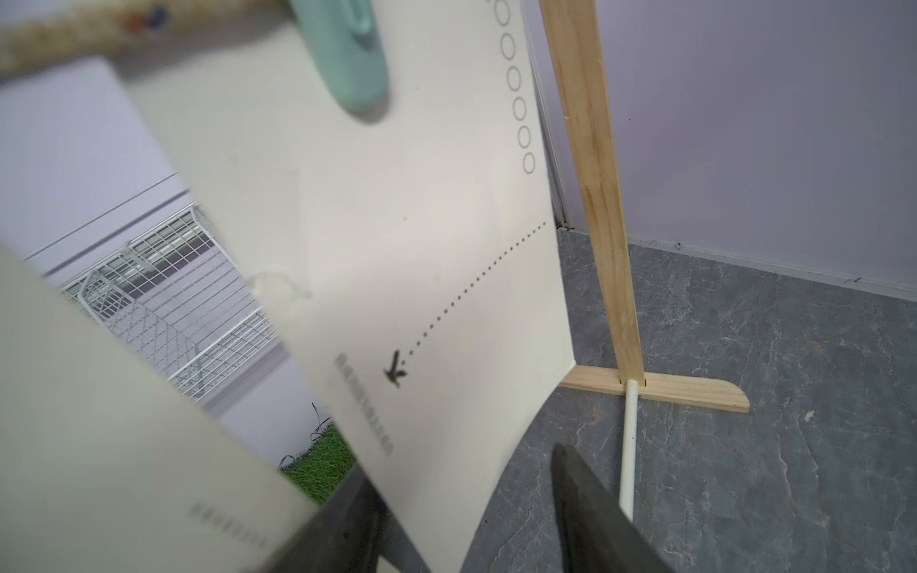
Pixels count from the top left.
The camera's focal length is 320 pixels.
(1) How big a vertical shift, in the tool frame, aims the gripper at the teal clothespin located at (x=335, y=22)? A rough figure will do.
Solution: 101 millimetres up
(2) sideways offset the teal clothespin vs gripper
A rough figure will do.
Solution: 22 millimetres to the left
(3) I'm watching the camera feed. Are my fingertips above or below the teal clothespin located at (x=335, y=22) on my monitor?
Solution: below
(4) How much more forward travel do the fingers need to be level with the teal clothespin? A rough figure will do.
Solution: 7 millimetres
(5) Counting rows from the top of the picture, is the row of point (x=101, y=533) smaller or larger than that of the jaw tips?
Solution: larger
